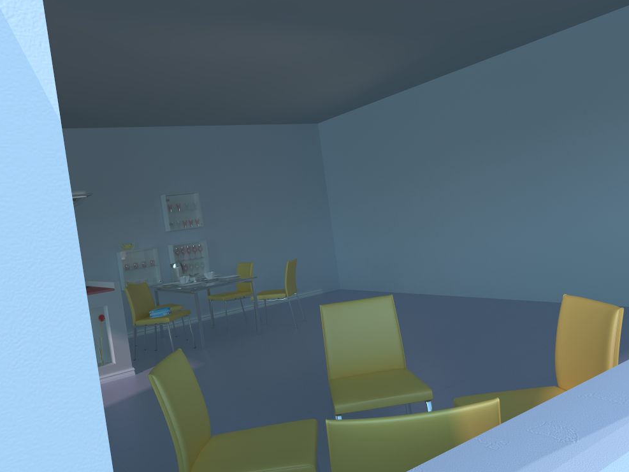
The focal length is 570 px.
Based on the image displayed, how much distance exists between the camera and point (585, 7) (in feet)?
15.2

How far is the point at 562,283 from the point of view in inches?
209

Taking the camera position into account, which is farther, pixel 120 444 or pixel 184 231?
pixel 184 231

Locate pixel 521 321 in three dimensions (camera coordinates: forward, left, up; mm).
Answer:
(4780, -1750, -724)

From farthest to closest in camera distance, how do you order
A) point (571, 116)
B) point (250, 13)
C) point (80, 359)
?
point (571, 116), point (250, 13), point (80, 359)

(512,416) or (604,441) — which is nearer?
(604,441)

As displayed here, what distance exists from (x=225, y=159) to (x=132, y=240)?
1658mm

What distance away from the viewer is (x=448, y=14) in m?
4.31

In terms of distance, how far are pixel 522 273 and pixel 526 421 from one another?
5036 millimetres

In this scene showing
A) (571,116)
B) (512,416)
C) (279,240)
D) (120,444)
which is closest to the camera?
(512,416)

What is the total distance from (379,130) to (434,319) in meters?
2.92

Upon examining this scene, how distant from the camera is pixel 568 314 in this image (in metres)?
2.01

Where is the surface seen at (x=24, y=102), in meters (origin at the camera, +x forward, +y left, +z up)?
(0.38, 0.20, 0.09)

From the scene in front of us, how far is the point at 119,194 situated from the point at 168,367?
208 inches

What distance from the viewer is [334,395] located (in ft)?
7.46

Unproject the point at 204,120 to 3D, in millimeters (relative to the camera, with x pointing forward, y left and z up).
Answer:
(7072, 1380, 1440)

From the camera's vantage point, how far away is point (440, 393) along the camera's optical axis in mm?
3260

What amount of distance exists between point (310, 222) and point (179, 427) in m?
6.61

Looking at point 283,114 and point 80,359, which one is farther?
point 283,114

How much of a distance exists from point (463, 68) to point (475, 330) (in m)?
3.00

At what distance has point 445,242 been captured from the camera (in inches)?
257

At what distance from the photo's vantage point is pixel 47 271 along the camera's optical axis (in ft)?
1.26

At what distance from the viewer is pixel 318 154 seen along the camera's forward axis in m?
8.41
